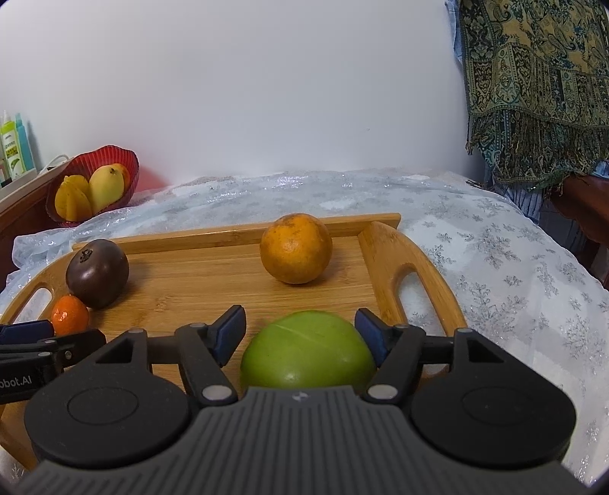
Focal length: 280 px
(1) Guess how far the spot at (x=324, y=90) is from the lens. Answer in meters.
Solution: 0.50 m
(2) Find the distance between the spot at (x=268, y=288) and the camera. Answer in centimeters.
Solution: 21 cm
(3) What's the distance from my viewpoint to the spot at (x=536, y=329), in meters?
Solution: 0.15 m
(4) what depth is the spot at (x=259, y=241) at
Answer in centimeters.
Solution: 26 cm
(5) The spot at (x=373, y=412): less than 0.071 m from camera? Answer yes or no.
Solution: Yes
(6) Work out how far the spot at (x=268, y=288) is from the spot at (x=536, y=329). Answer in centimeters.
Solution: 21 cm
